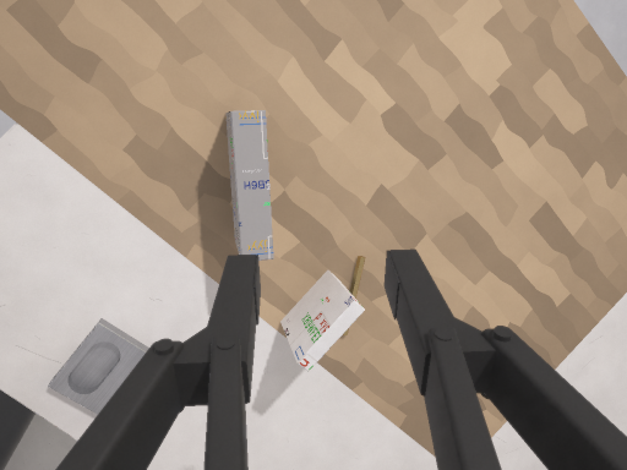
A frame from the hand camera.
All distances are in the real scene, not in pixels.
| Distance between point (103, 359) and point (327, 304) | 17.5 centimeters |
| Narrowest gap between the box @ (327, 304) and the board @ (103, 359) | 10.0 centimeters |
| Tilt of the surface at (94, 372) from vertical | 90 degrees |
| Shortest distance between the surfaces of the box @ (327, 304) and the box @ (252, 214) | 5.7 centimeters |
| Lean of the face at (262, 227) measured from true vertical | 90 degrees |
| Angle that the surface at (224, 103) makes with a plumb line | 90 degrees |
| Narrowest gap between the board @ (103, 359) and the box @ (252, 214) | 10.6 centimeters |
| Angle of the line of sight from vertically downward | 18 degrees |
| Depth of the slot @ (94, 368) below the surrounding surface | 0.9 centimeters |
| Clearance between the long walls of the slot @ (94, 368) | 2.3 centimeters |
